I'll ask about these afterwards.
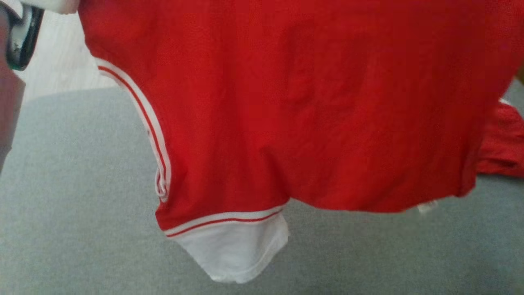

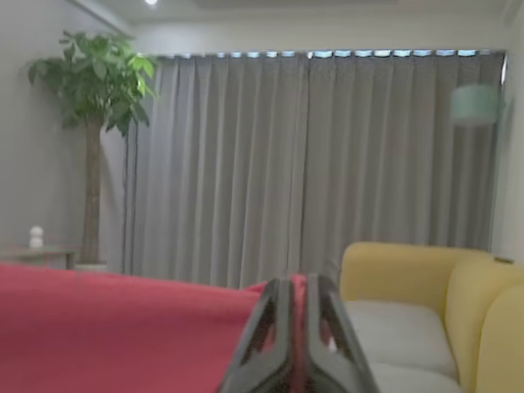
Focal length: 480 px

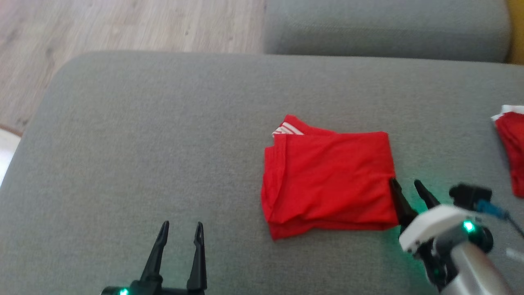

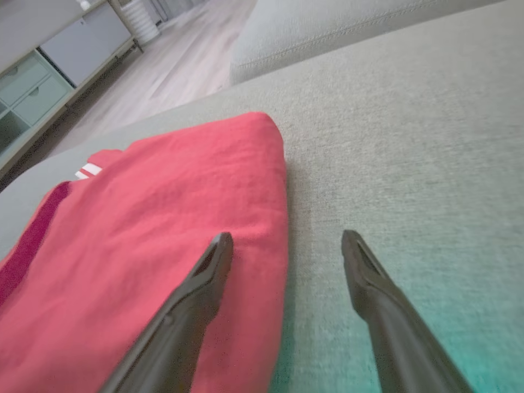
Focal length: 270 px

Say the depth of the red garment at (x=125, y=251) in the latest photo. 0.11 m
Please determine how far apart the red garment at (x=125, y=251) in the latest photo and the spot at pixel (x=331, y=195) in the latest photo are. 0.10 m
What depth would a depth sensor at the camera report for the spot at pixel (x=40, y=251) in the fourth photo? 0.17 m
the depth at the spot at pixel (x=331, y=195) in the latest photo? 0.14 m
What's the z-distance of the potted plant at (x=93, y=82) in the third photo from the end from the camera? 3.29 m
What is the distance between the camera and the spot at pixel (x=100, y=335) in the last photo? 0.10 m
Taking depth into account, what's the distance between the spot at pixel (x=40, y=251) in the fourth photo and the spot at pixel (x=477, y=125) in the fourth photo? 0.27 m
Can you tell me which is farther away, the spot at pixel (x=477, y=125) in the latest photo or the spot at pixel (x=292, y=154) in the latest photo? the spot at pixel (x=292, y=154) in the latest photo
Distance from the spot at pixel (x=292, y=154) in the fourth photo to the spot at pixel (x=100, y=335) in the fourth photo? 0.14 m
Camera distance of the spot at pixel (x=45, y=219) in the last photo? 0.20 m
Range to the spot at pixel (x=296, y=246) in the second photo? 3.73 m
